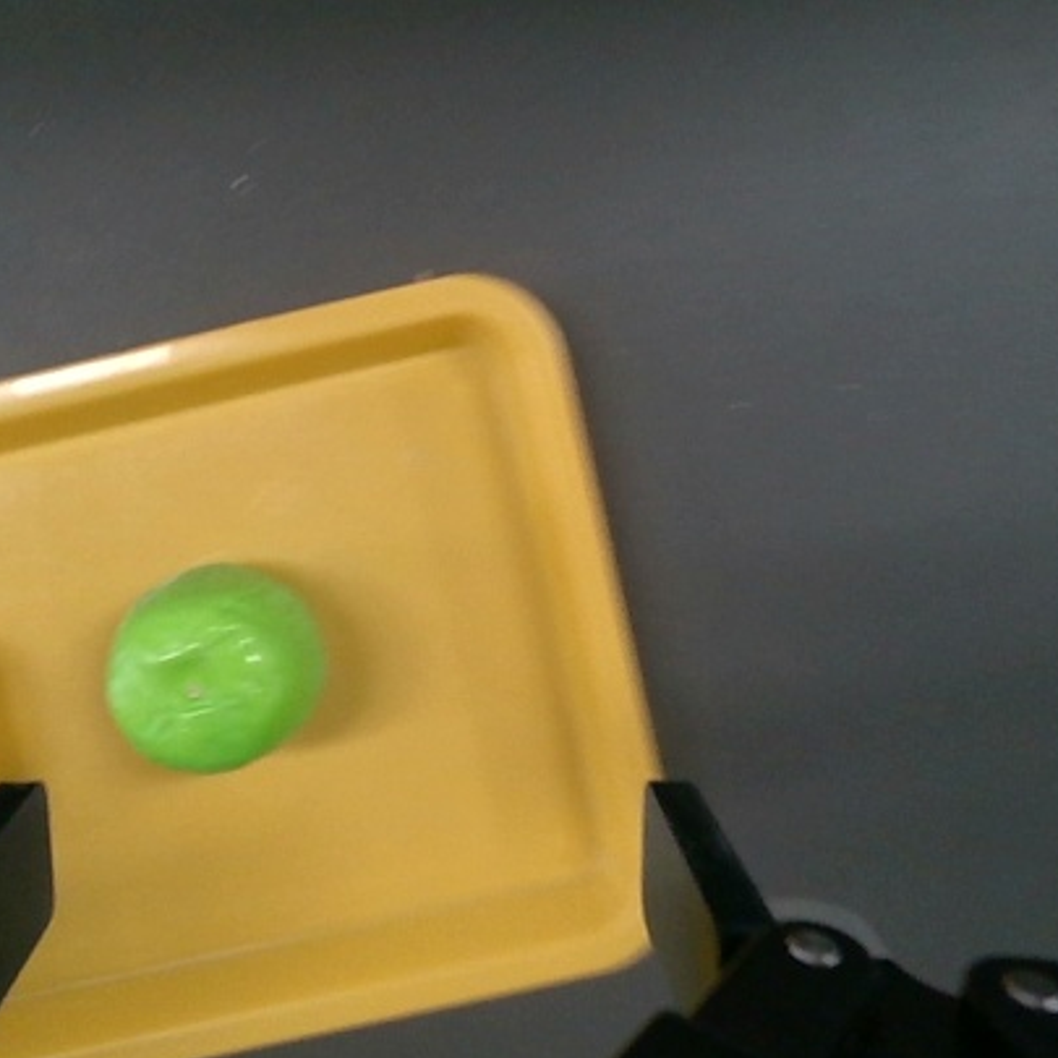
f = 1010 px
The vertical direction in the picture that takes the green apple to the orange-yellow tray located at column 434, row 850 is down.
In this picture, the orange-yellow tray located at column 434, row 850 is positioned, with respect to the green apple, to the right.
